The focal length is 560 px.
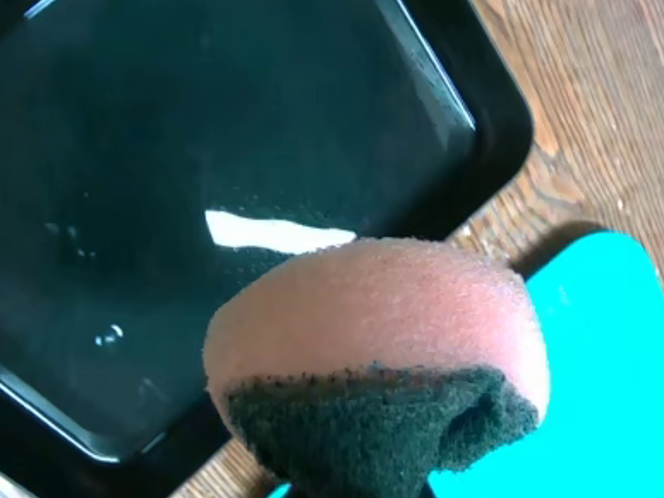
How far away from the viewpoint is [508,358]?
0.074 meters

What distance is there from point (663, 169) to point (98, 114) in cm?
32.7

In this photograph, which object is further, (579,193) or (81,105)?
(579,193)

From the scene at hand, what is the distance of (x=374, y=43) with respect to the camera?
269mm

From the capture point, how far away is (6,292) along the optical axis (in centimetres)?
24.1

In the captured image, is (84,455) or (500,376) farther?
(84,455)

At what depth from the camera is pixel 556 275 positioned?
0.331 m

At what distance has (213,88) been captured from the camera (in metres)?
0.251

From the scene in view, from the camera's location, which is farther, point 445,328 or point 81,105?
point 81,105

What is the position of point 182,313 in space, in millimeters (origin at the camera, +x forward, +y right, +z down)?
(265, -70, 31)

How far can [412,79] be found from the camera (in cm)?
27.9

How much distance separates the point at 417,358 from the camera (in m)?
0.068

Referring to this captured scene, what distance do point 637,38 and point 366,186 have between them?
190 mm

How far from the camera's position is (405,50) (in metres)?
0.275

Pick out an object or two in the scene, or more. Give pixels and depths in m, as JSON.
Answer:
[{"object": "black tray", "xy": [66, 186], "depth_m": 0.240}]

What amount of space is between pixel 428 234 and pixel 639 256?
15.4cm

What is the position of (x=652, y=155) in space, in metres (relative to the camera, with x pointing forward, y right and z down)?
(0.342, 0.202, -0.059)
